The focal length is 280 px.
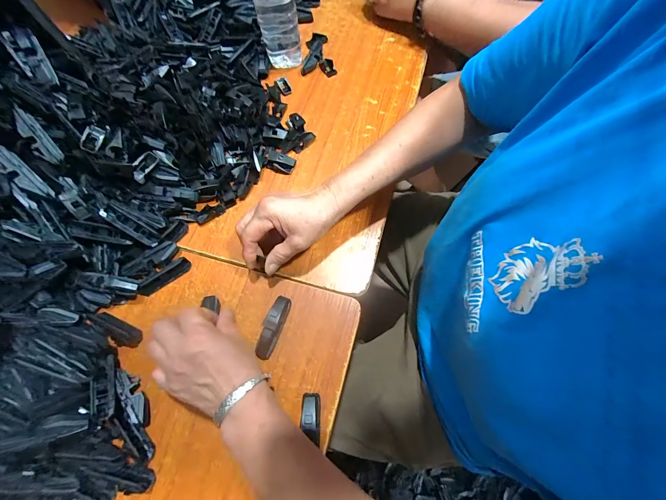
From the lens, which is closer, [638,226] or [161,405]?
[638,226]

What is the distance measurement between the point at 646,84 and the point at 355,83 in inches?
16.71

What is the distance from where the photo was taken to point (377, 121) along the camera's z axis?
46.7 centimetres

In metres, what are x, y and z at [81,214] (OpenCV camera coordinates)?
(-0.326, -0.046, 0.365)

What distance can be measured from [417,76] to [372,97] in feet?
0.304

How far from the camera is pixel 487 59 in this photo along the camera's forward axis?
0.932ft

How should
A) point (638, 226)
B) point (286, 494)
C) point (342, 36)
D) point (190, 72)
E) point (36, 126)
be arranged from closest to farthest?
point (638, 226)
point (286, 494)
point (36, 126)
point (190, 72)
point (342, 36)

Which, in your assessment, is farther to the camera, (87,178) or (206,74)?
(206,74)

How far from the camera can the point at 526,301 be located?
201 mm

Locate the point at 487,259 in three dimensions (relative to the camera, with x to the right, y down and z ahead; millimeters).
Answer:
(138, 8, 252)

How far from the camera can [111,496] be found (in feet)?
1.013

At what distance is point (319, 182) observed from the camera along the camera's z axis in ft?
1.415

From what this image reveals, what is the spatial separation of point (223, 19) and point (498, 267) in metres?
0.643

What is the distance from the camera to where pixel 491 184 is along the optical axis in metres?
0.259

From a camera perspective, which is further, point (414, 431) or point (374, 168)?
point (414, 431)

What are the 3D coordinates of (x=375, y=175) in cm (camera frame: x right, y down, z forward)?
(5.0, -8.9, 33.3)

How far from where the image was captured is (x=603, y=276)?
169mm

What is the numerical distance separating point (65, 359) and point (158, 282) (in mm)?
120

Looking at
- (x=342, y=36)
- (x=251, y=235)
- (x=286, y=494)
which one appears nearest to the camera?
(x=286, y=494)

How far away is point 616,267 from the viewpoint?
0.164 metres

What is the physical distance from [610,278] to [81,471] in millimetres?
504

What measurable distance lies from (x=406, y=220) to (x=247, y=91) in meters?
0.353

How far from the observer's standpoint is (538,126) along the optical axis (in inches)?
9.43
